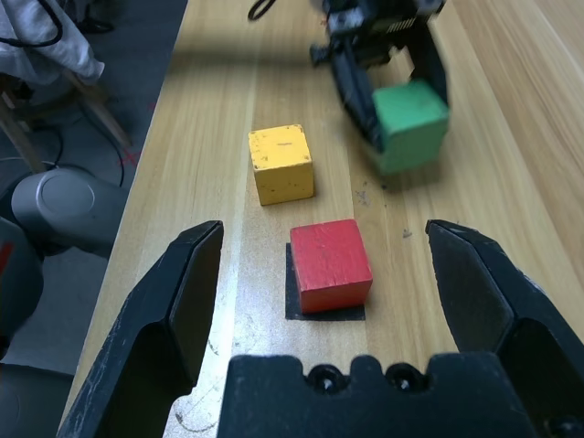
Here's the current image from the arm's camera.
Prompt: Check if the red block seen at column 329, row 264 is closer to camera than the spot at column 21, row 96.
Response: yep

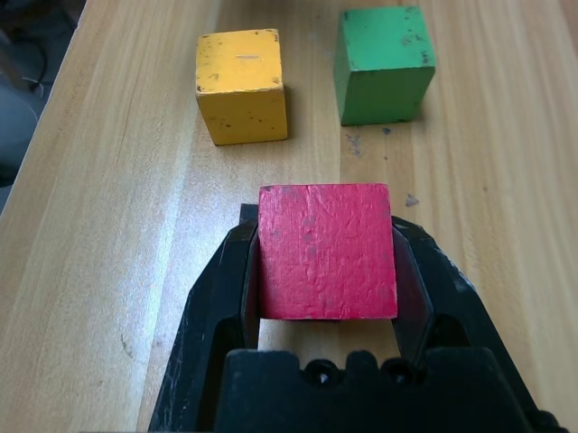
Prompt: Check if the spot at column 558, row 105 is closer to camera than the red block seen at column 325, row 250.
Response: nope

